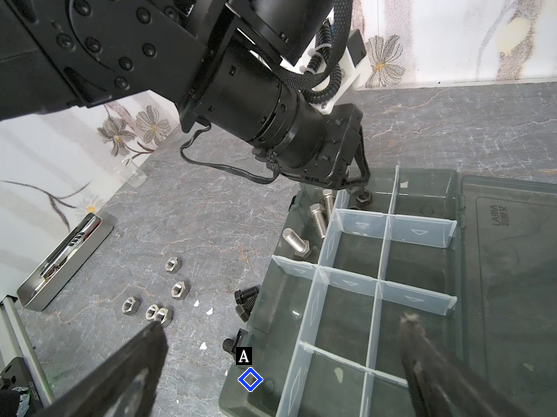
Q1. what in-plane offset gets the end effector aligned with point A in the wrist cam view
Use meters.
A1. 0.032 left and 0.197 down

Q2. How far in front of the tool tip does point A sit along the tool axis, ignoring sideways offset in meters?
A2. 0.091

